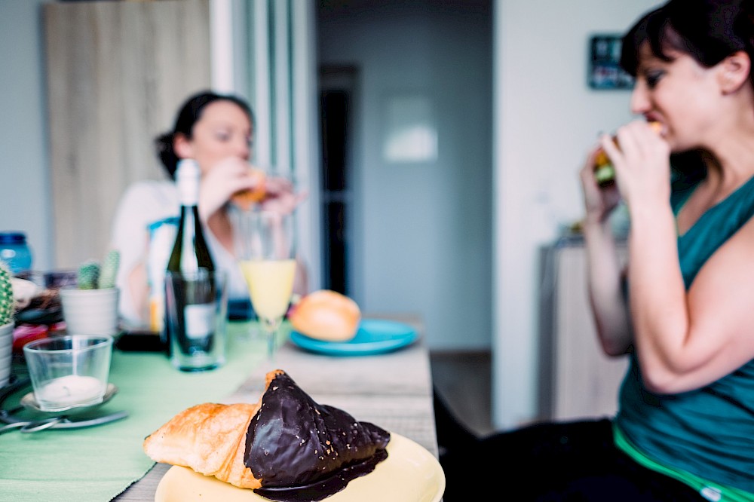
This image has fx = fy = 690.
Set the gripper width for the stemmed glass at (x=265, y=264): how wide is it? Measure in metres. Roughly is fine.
About 0.07 m.

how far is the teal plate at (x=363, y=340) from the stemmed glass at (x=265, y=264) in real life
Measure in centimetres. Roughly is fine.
About 22 cm.

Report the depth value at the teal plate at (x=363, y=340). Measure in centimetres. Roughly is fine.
About 105 cm.

